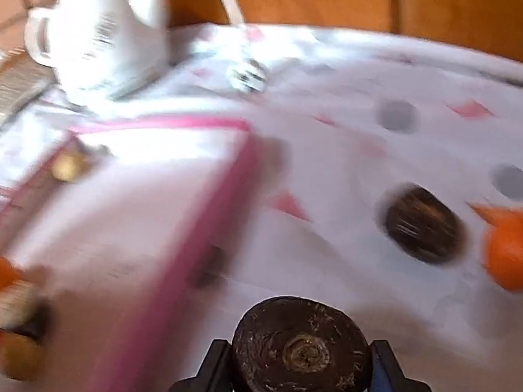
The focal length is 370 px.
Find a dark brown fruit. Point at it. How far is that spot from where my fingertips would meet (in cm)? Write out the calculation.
Where the fingertips would meet: at (301, 352), depth ≈ 12.9 cm
Dark brown fruit: at (421, 225), depth ≈ 17.6 cm
Forward = object depth - fingertip depth = 17.6 - 12.9 = 4.7 cm
Right of the fingertips ≈ 6.0 cm
Down from the fingertips ≈ -4.9 cm
Distance = sqrt(forward^2 + right^2 + down^2) = sqrt(4.7^2 + 6.0^2 + (-4.9)^2) = 9.1 cm
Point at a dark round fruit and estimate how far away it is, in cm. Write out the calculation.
Location: (301, 357)
Opposite edges: (232, 358), (371, 363)
Size in the image = sqrt((371 - 232)^2 + (363 - 358)^2) = 139 px
True size ≈ 4.2 cm
Depth = focal length * true size / size in the image = 370 * 4.2 / 139 = 11.2 cm
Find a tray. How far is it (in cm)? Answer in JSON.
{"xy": [115, 244], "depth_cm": 21.1}
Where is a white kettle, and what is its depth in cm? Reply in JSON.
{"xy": [105, 28], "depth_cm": 31.2}
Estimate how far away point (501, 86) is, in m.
0.306
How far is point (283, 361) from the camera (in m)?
0.104
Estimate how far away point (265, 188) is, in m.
0.232
